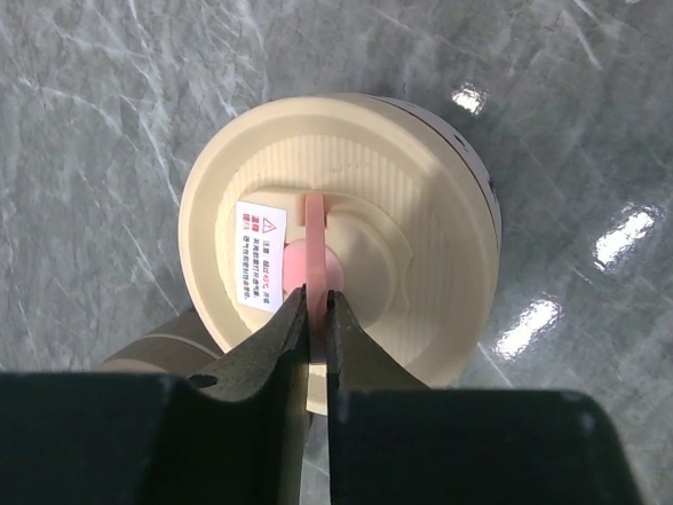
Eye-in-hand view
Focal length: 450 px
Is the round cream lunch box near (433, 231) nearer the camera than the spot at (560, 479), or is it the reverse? the spot at (560, 479)
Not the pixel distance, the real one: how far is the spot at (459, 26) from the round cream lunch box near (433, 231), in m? about 0.089 m
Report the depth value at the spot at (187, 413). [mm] about 35 mm
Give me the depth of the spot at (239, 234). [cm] about 15.6 cm
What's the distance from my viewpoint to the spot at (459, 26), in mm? about 170 mm
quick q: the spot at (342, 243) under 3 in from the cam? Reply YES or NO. NO
